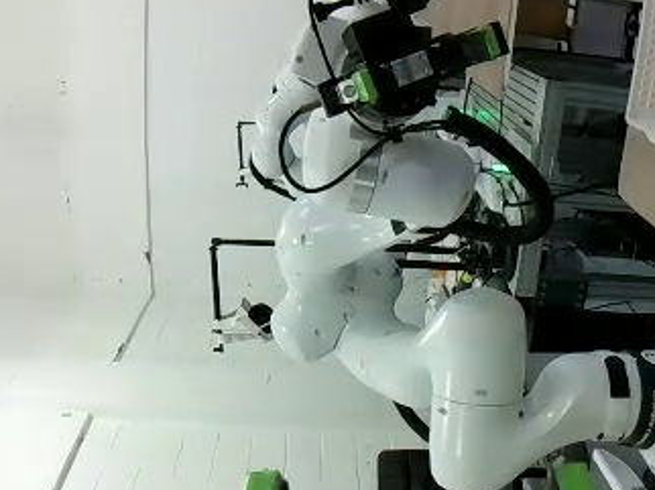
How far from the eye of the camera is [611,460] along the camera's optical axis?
3.571 ft

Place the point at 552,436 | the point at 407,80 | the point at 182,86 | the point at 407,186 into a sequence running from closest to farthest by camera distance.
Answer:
the point at 407,80 → the point at 407,186 → the point at 552,436 → the point at 182,86

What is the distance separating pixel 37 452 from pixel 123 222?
1.618 m

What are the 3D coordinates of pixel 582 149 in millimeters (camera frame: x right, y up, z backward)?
(920, 360, -2561)

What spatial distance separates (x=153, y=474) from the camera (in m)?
3.018

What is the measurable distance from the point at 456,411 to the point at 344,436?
107.76 inches

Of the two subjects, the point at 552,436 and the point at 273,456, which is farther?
the point at 273,456

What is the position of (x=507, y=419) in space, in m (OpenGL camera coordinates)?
(0.206, -0.200, -0.811)

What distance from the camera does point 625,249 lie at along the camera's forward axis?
2.381 m

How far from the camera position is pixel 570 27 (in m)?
3.758

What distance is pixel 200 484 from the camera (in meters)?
2.998

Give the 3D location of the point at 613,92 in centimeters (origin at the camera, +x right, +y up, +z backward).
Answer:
(75.1, 41.8, -183.7)

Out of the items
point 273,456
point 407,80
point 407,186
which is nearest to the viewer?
point 407,80

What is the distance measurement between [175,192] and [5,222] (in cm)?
109.2

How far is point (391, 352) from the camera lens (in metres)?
0.949

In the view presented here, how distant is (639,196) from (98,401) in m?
3.088

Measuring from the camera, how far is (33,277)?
434.5 centimetres

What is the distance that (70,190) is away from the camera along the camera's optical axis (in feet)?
13.675

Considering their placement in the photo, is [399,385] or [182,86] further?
[182,86]

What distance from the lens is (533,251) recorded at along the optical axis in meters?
1.957

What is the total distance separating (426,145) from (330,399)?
3.118 m

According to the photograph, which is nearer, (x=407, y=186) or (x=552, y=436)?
(x=407, y=186)

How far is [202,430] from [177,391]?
334 millimetres
